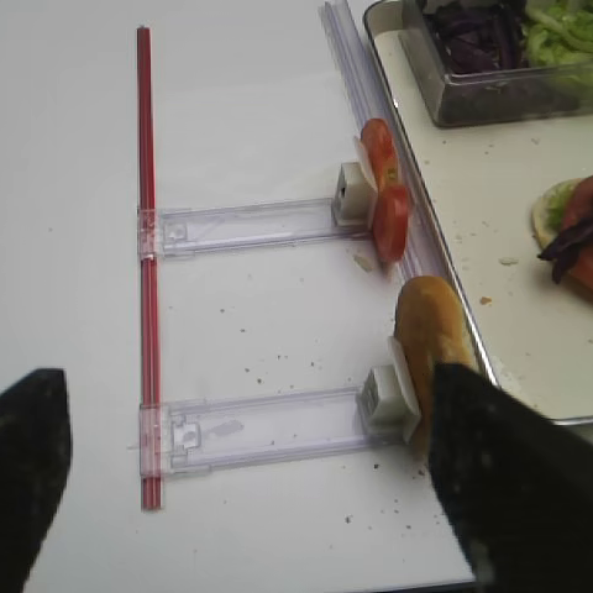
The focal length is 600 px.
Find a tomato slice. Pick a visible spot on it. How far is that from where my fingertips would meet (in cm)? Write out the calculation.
Where the fingertips would meet: at (251, 407), depth ≈ 12.1 cm
Tomato slice: at (391, 213), depth ≈ 35.0 cm
Forward = object depth − fingertip depth = 35.0 − 12.1 = 22.9 cm
Right of the fingertips ≈ 8.3 cm
Down from the fingertips ≈ -6.0 cm
Distance = √(forward² + right² + down²) = √(22.9² + 8.3² + (-6.0)²) = 25.1 cm
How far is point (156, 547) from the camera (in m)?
0.30
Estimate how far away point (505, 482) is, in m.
0.09
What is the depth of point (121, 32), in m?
0.53
